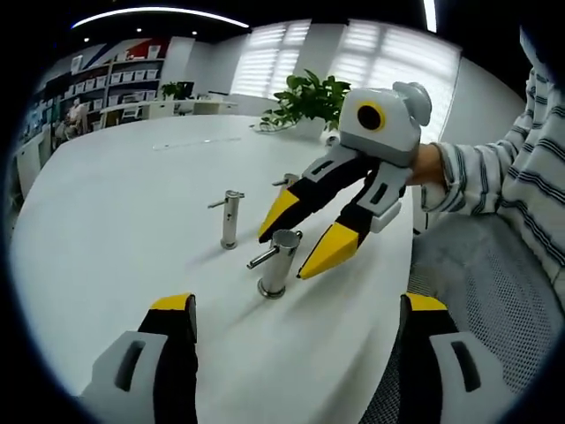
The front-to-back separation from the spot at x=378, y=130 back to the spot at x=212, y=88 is 331.4 centimetres.
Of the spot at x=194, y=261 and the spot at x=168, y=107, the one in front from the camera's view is the spot at x=194, y=261.
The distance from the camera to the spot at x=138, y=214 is 17.8 centimetres.
